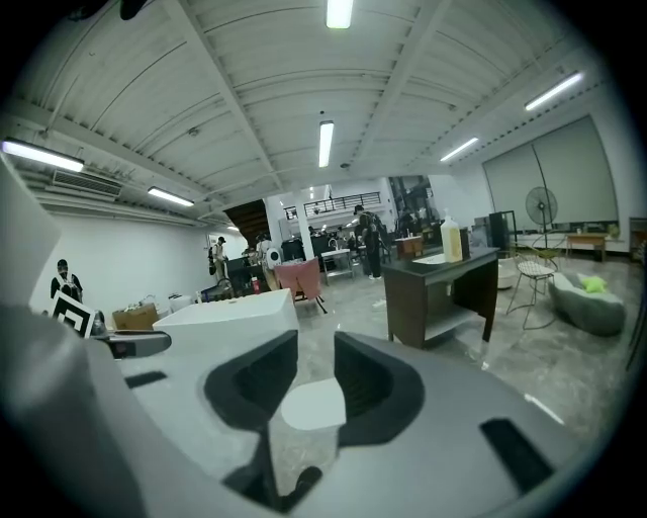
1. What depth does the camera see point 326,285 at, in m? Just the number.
3.63
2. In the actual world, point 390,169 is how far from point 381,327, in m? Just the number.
3.96
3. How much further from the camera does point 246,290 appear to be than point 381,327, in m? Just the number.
1.90
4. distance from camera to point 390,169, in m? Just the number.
3.54
